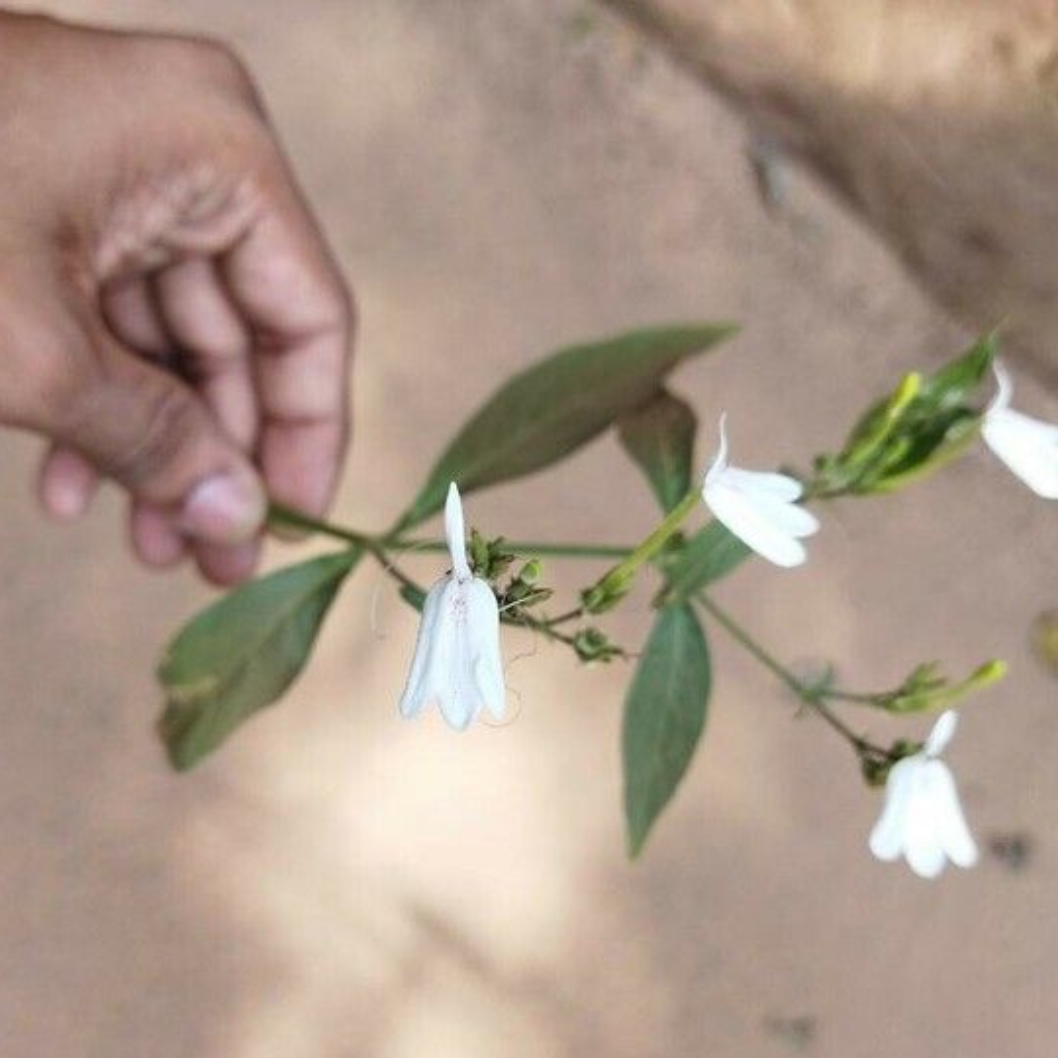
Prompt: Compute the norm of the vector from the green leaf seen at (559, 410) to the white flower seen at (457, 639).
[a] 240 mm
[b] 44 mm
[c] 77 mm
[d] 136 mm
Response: d

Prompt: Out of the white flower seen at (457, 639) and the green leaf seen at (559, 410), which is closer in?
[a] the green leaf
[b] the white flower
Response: b

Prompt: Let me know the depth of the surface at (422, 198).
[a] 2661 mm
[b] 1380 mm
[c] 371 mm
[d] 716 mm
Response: d

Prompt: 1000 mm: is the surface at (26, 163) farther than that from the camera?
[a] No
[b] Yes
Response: a

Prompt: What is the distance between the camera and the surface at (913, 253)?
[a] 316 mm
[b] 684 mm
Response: b

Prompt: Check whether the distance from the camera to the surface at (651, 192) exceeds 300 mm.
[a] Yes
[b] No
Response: a

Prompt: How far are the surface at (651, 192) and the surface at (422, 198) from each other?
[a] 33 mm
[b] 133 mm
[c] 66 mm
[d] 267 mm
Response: c

